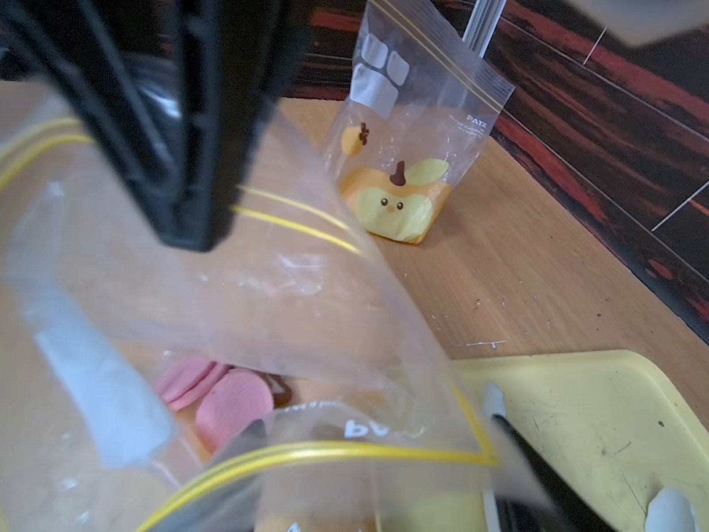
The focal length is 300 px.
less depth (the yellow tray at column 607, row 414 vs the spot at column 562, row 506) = the spot at column 562, row 506
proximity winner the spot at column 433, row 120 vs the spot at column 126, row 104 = the spot at column 126, row 104
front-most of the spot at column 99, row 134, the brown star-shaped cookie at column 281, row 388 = the spot at column 99, row 134
